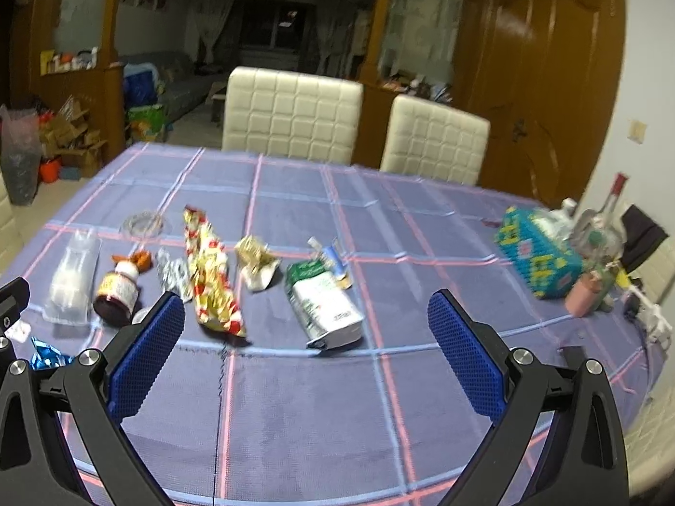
Query: What's the as-the-crow-flies distance from the green-and-silver pouch at pixel (326, 303) to the crumpled gold wrapper at pixel (257, 263)? No need to be exact.
Result: roughly 102mm
Query: Calculate the distance from the turquoise patterned box at pixel (536, 257) to the red-and-gold wrapper at pixel (211, 271). No need to be exact.
Result: roughly 543mm
Query: Would you say the crumpled gold wrapper at pixel (257, 263) is wider than 47mm?
Result: yes
